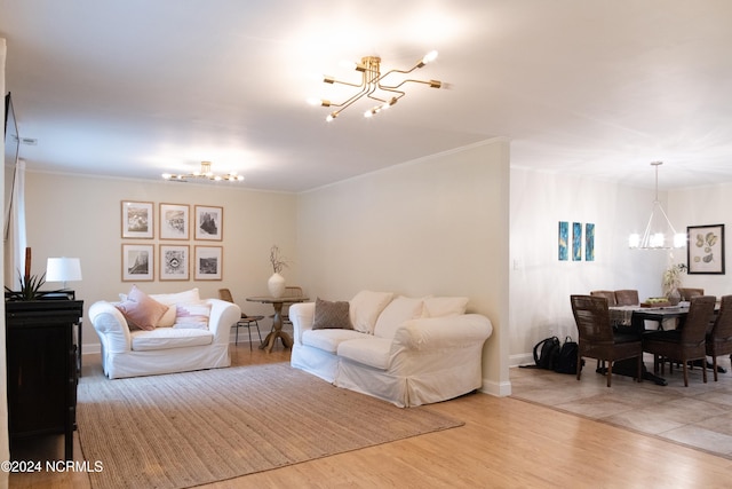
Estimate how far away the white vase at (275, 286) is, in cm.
723.0
